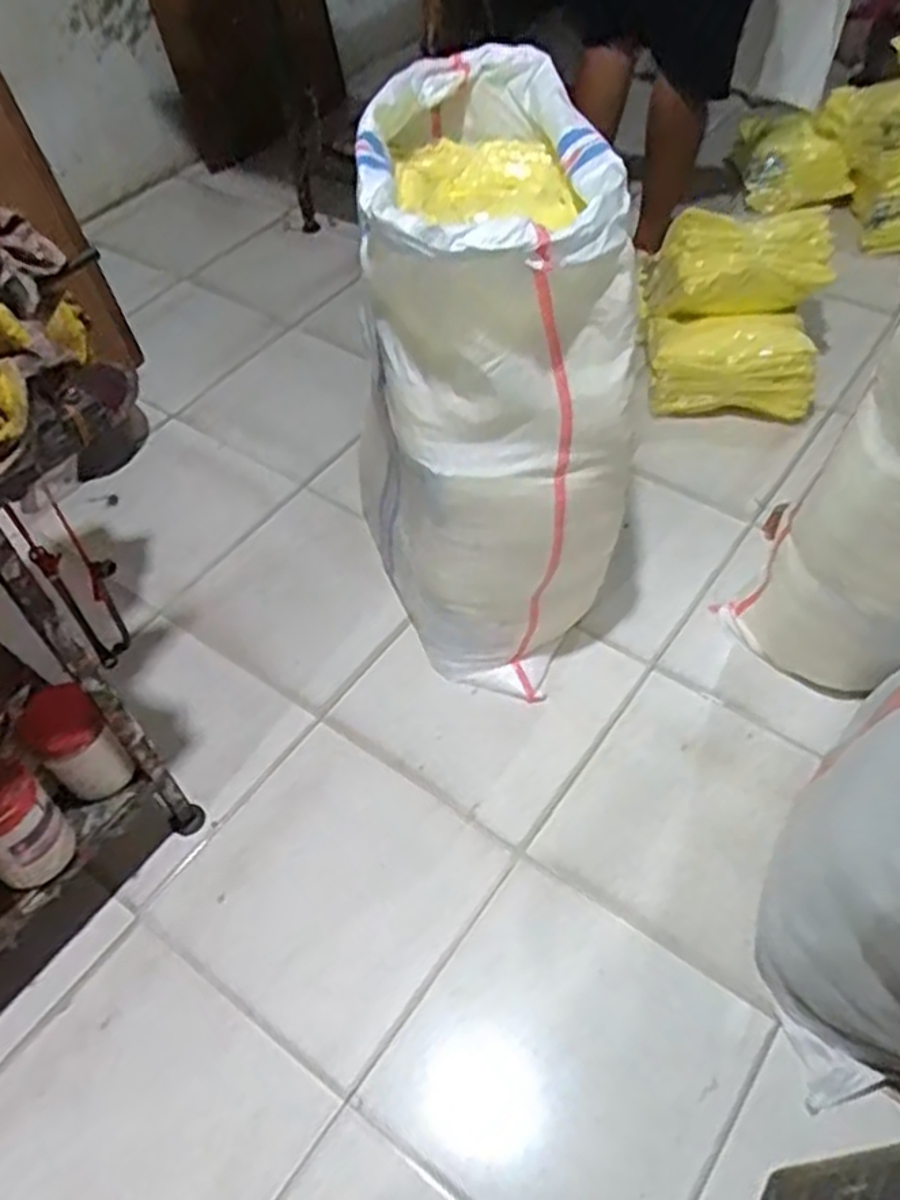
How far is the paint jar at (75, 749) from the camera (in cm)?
117.2
